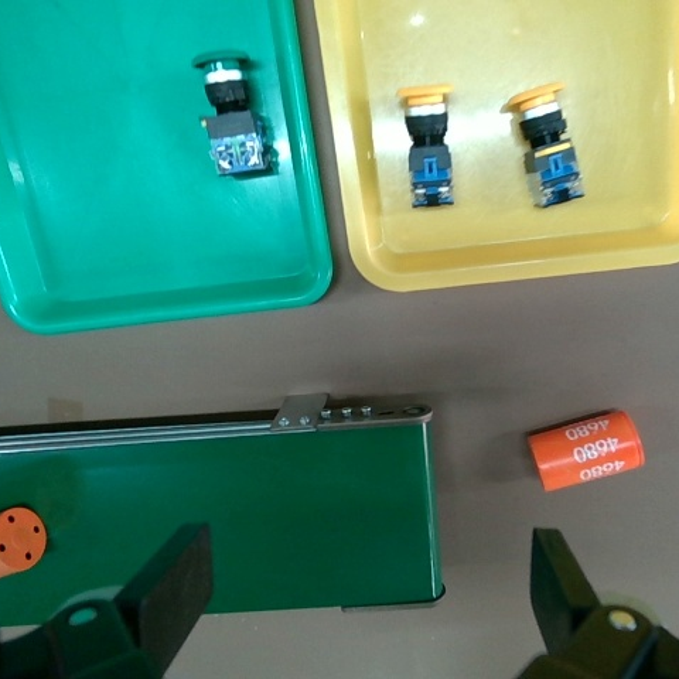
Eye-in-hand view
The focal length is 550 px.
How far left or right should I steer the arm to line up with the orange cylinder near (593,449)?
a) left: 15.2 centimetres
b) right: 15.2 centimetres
b
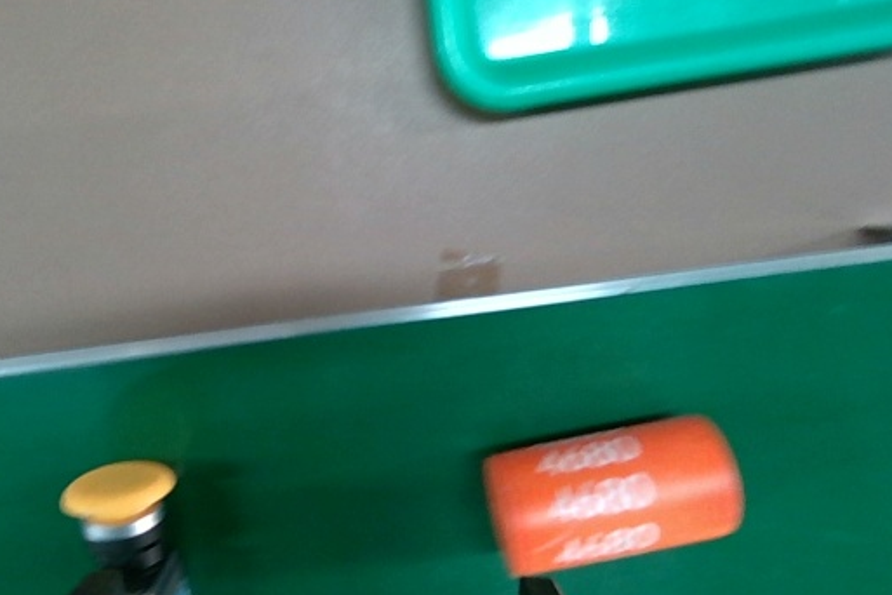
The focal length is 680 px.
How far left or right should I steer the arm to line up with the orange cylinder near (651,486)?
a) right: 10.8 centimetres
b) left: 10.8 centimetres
a
